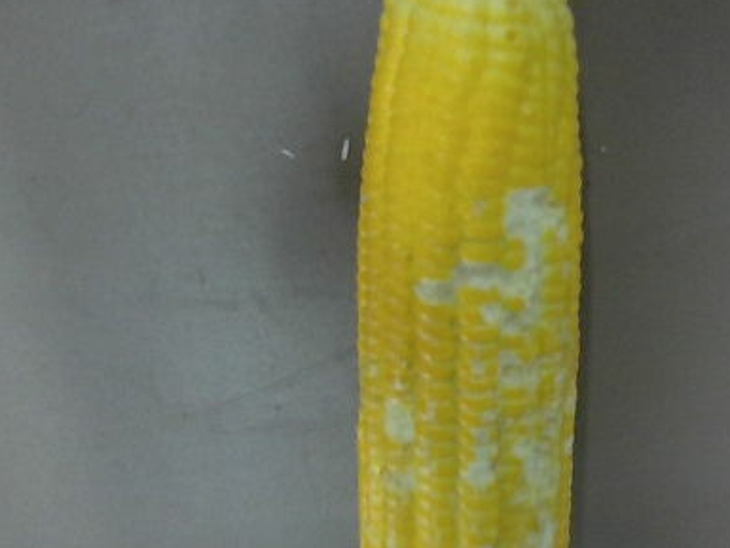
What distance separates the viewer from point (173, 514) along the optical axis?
24.3 cm

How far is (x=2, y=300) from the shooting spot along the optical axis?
0.221 m

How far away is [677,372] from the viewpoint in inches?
8.77

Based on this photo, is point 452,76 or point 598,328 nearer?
point 452,76

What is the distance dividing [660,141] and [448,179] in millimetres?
67

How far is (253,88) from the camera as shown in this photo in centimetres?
20.1

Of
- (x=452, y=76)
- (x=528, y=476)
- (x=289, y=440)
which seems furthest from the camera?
(x=289, y=440)

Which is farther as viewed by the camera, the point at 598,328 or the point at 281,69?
the point at 598,328

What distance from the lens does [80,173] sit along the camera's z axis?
0.209m

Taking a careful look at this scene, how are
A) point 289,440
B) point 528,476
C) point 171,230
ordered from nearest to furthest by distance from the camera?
point 528,476, point 171,230, point 289,440

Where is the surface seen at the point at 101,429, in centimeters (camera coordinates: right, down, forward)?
(-6.8, 4.0, 23.4)

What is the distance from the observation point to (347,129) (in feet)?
0.667

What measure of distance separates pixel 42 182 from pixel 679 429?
0.171 metres

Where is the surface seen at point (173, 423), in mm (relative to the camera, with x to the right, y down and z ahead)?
(-49, 39, 233)

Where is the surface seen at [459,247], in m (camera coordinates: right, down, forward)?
(0.018, -0.005, 0.164)

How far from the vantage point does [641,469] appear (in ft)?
0.767

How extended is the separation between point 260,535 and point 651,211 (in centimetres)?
13.6

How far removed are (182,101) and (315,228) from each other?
0.041m

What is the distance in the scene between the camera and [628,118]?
0.654 ft

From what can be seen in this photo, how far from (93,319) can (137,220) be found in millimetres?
29

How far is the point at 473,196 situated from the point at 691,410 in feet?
0.347

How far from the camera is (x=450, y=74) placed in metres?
0.161
